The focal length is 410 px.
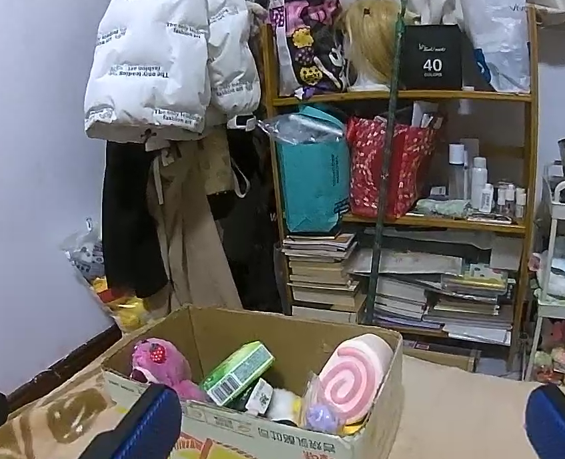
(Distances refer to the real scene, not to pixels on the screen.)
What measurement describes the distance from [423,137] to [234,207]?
61.0 cm

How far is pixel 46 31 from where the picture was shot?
1.046 m

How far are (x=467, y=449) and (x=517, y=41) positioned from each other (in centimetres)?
88.2

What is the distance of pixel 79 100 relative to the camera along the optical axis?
1.188m

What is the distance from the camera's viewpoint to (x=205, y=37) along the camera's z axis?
0.905 metres

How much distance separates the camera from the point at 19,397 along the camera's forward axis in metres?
1.051

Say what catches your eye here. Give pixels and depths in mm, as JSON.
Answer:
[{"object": "swirl cushion", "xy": [353, 380], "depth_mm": 316}, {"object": "pack", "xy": [239, 370], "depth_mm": 370}, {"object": "plush", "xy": [159, 357], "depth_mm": 349}]

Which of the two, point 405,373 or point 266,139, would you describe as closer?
point 405,373

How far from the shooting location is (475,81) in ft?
2.952

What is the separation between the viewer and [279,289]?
50.07 inches

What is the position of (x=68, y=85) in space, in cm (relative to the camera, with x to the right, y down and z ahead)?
(-70.7, -47.0, 115.0)

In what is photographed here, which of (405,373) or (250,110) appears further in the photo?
(250,110)

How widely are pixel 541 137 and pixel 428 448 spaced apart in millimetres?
1041

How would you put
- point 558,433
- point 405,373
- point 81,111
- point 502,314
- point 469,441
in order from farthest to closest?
point 81,111 → point 502,314 → point 405,373 → point 469,441 → point 558,433

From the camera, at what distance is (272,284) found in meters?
1.314

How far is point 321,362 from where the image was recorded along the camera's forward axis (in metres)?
0.394

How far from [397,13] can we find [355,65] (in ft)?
0.623

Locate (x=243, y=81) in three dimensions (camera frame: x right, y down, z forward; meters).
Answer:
(-0.110, -0.377, 1.007)
